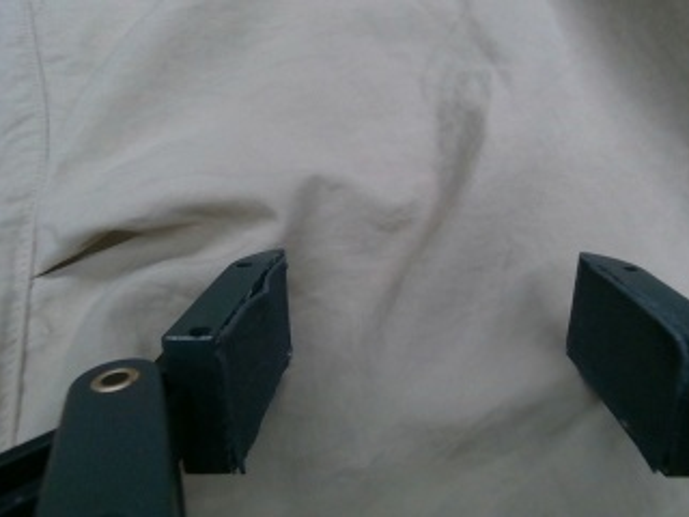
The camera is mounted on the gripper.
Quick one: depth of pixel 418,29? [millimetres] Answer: Approximately 149mm.
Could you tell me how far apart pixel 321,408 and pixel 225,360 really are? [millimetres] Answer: About 31mm.
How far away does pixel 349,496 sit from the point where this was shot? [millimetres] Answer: 89mm, roughly.
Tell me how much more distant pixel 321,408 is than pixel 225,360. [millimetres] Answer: by 24mm
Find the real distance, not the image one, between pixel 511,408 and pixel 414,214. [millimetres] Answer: About 49mm.
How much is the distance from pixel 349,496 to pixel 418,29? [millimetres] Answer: Just about 135mm.
